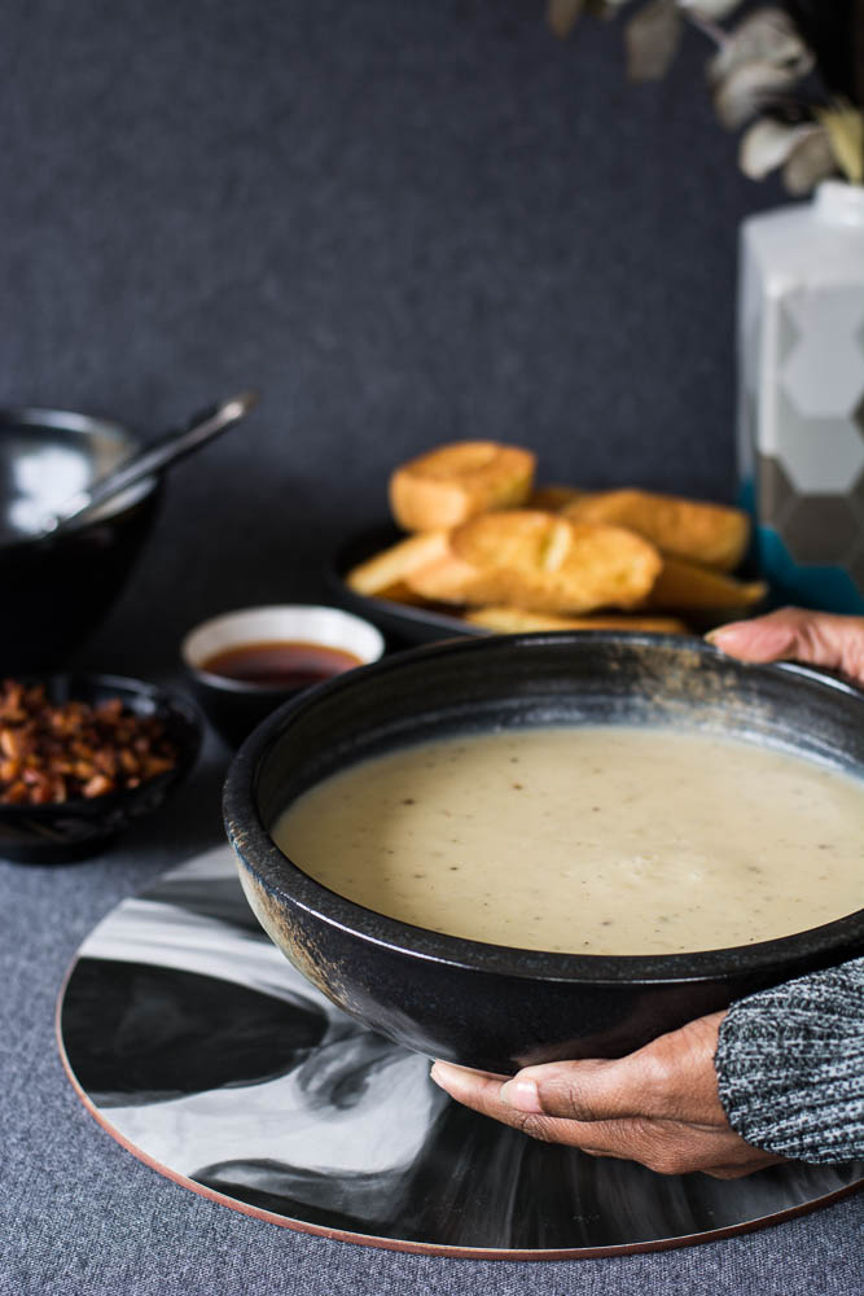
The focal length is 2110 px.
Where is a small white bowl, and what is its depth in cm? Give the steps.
Pixel: (258, 630)
Endpoints: (193, 687), (362, 620)
Apparent size = sqrt((362 - 193)^2 + (687 - 620)^2) = 182 px
Real size: about 7.2 cm
Depth = focal length * real size / apparent size = 2110 * 7.2 / 182 = 83.5 cm
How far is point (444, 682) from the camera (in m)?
0.70
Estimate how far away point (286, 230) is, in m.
0.97
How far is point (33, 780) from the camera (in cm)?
73.2
